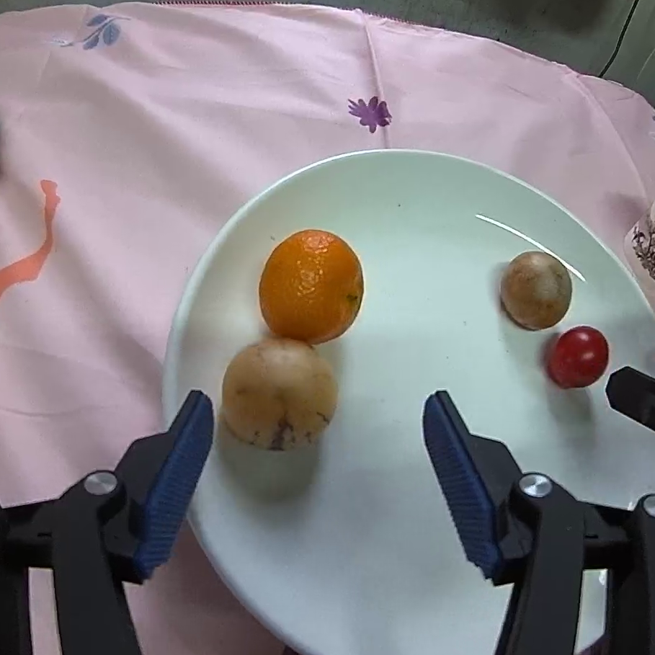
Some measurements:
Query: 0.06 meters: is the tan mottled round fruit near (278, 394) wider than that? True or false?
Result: False
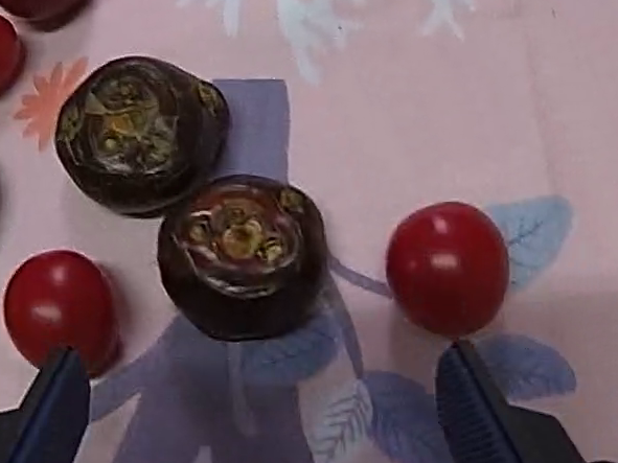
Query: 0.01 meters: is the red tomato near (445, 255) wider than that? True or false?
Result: True
